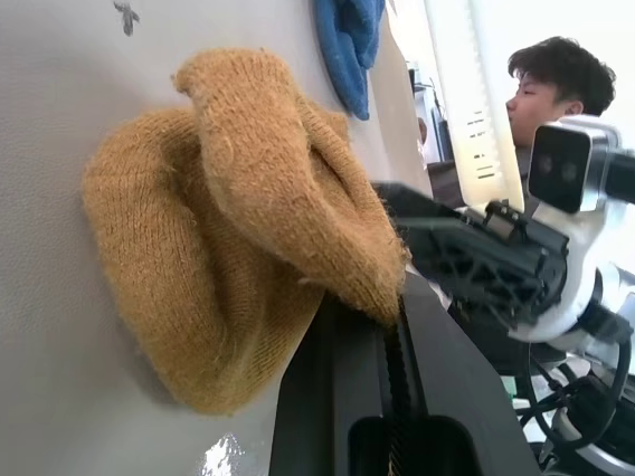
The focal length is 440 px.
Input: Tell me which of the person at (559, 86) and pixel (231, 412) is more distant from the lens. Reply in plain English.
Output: In this photo, of the person at (559, 86) and pixel (231, 412), the more distant one is the person at (559, 86).
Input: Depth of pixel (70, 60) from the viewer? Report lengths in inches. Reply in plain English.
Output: Pixel (70, 60) is at a depth of 3.4 in.
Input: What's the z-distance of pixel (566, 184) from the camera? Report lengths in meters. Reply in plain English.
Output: Along the camera's viewing axis, pixel (566, 184) is 0.205 m out.
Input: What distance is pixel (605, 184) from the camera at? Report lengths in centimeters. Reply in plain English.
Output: The distance between the lens and pixel (605, 184) is 19.7 cm.
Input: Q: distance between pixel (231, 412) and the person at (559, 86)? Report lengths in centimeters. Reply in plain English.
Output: From pixel (231, 412) to the person at (559, 86) it is 101.6 cm.
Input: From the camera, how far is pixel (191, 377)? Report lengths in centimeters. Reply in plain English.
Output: Looking through the camera, pixel (191, 377) is about 9.1 cm away.
